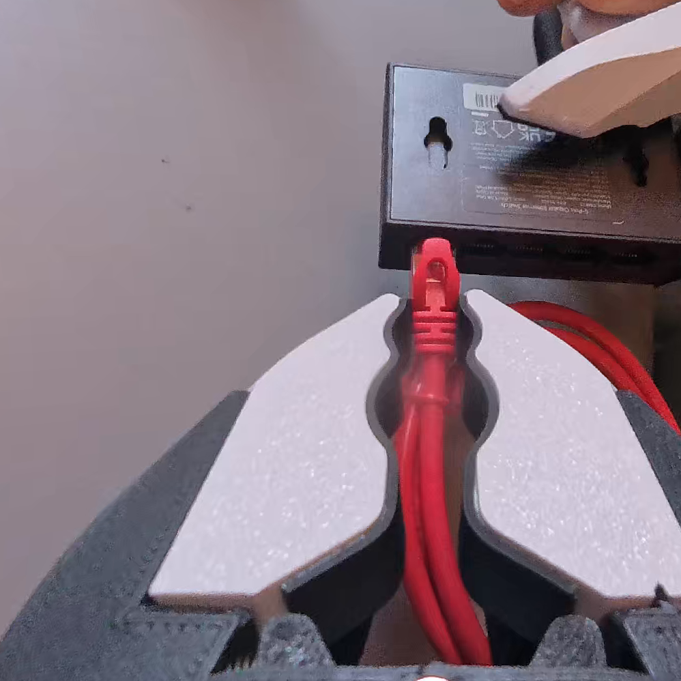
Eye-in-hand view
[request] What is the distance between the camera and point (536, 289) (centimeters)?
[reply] About 25.0 cm.
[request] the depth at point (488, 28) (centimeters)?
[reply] About 28.6 cm.
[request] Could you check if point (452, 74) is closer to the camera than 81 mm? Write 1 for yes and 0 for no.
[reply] 0
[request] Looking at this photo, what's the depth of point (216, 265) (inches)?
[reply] About 6.5 in.
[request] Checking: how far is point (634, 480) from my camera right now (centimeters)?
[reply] About 7.2 cm.
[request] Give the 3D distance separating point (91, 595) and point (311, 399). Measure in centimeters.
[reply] About 4.0 cm.
